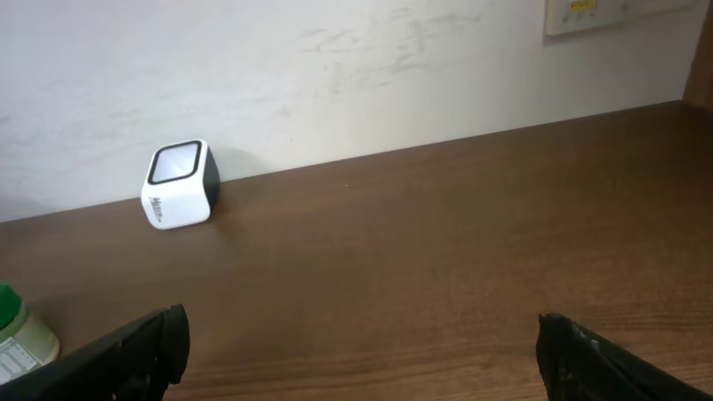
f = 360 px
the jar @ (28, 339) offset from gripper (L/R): Left by 11 in
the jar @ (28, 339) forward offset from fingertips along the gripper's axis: 6 in
